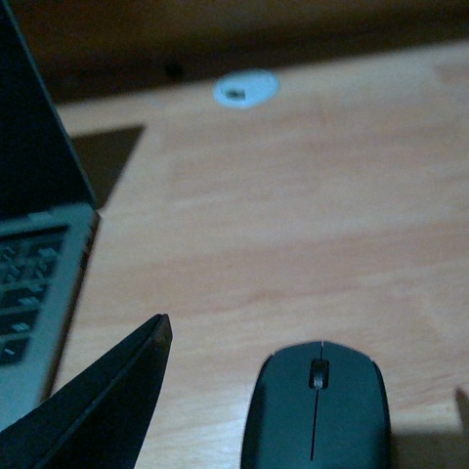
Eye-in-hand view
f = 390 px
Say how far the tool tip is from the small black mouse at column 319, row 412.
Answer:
roughly 7.3cm
